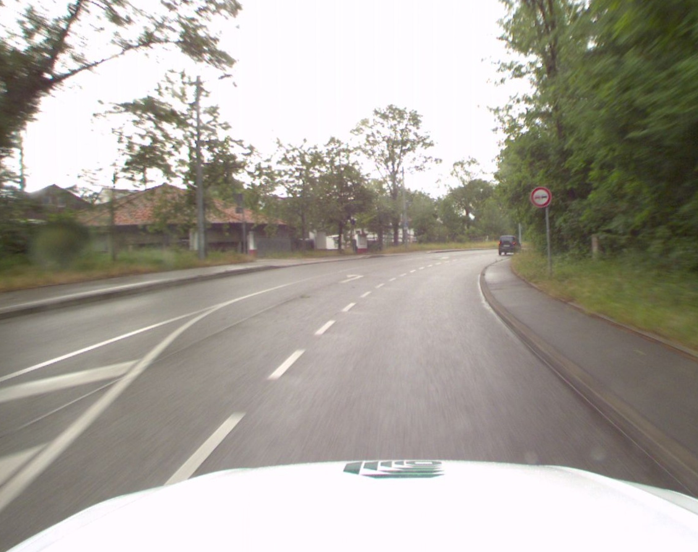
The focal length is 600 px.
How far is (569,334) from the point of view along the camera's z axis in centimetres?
824

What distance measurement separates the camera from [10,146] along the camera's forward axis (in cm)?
1899

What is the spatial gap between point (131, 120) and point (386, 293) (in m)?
15.5

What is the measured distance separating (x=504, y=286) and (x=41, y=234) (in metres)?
15.8

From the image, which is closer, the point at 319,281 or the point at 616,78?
the point at 616,78

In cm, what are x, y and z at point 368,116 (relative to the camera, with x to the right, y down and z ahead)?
(235, -1781, 6658)

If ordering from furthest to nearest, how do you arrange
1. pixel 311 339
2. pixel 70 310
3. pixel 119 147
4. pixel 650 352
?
pixel 119 147
pixel 70 310
pixel 311 339
pixel 650 352

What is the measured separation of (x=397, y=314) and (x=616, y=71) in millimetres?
6621

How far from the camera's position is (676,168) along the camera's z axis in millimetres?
9287

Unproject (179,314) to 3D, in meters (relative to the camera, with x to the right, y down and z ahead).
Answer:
(-3.24, 0.70, 11.94)

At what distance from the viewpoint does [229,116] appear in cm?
3059

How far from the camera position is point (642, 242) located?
12984 millimetres

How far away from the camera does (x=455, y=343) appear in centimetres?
863

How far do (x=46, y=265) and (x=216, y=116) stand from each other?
42.8 feet

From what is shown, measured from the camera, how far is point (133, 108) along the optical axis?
23593mm

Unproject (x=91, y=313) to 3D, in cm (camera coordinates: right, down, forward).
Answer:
(-498, 69, 1212)

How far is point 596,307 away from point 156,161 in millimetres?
17179

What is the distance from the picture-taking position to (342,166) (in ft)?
155

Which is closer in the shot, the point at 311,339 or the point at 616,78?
the point at 616,78

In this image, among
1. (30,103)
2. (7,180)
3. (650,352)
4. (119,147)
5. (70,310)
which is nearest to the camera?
(650,352)

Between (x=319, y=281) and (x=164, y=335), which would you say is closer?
(x=164, y=335)

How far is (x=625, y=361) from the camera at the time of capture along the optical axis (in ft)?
21.0

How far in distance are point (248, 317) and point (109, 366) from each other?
431 cm
